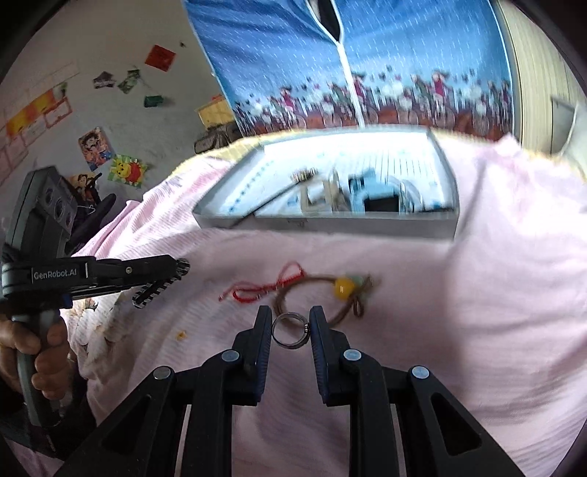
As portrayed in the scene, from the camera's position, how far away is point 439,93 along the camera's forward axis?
567mm

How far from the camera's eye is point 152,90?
1.479 metres

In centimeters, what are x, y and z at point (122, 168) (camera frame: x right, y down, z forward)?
(-151.1, -78.2, 150.2)

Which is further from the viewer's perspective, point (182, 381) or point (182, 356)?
point (182, 356)

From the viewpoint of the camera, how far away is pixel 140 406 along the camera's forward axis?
4.6 cm

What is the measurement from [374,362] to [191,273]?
21.1 cm

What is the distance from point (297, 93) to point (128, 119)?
66.53 inches

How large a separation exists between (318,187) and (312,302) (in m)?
0.181

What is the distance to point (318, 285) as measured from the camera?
184 mm

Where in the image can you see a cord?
(264,288)

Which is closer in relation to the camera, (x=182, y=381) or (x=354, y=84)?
(x=182, y=381)

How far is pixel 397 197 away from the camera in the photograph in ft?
0.635

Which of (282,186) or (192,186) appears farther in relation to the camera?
(192,186)

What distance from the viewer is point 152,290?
16.0cm

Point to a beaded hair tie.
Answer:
[343,290]

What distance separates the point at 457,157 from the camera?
0.830 ft

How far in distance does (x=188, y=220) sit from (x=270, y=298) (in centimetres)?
23.6

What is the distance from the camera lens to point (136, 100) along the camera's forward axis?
4.543ft

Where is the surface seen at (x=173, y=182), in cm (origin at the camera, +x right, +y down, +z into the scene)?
(-26.4, -16.6, 44.4)

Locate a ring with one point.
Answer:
(291, 330)
